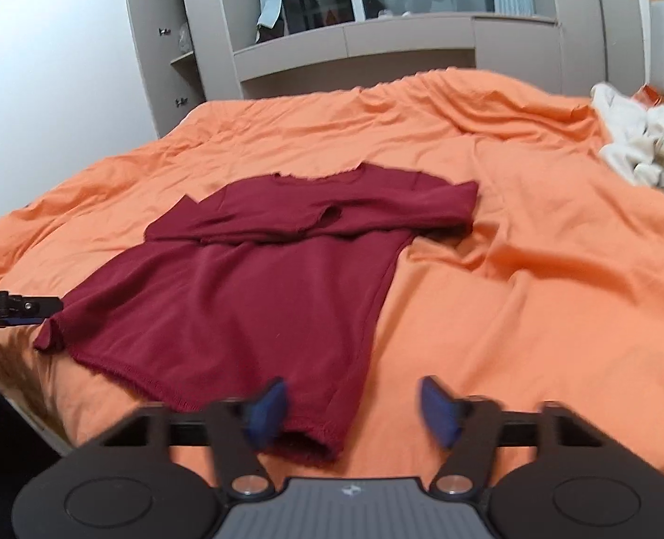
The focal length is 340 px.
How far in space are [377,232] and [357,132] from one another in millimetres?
610

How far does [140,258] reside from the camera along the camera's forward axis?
0.37 meters

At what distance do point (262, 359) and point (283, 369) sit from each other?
0.02 meters

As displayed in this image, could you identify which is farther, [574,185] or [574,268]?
[574,185]

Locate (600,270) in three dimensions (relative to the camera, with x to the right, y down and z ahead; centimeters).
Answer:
(23.3, -0.5, 23.8)

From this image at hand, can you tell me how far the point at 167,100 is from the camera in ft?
6.42

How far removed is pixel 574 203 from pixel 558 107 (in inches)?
19.10

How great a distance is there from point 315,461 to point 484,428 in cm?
8.7

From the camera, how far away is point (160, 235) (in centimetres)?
51.0

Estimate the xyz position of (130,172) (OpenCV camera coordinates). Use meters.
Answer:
(-0.666, -0.334, 0.981)

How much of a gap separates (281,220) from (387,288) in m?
0.23

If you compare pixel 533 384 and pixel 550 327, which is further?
pixel 550 327

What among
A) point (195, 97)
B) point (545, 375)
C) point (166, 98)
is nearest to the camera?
point (545, 375)

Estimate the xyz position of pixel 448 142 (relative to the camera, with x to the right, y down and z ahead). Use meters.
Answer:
(0.253, -0.288, 0.709)

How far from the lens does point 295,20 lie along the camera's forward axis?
211.0 centimetres

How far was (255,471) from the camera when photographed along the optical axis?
0.193 feet

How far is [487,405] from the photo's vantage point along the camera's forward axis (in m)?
0.08

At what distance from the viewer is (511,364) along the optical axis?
0.592ft

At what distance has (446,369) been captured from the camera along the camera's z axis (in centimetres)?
18.5

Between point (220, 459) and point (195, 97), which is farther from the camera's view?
point (195, 97)

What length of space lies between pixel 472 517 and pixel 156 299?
300mm

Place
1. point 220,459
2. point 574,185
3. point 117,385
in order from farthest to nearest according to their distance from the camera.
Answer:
point 574,185 > point 117,385 > point 220,459

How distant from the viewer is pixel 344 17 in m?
2.08
